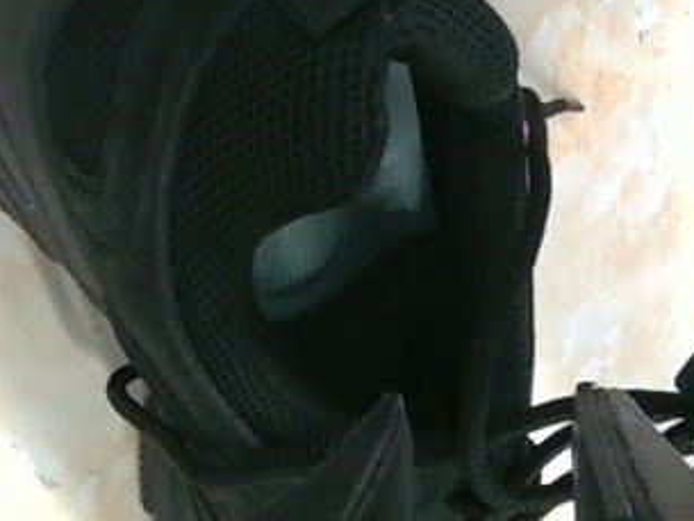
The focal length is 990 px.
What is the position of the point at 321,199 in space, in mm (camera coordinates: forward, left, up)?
(136, 3, 8)

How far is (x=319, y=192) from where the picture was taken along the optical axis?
0.135 metres

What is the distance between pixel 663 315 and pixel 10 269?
0.259m

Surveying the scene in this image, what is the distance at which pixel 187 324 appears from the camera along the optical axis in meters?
0.160

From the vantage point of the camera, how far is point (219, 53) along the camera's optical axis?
0.135 metres

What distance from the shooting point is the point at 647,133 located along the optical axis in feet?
1.136

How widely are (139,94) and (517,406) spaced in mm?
90

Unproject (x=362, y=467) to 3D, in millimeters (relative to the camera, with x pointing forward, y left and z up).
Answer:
(107, -2, -22)

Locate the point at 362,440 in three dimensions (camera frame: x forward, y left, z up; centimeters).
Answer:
(11.9, -0.2, -2.2)

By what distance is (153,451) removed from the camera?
0.845 ft

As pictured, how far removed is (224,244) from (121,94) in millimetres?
27

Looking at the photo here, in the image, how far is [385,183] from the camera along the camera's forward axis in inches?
8.62

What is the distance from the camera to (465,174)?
18.4 cm

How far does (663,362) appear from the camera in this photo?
15.89 inches

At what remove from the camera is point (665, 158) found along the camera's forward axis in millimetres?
357

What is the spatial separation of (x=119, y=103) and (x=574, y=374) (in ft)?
0.843
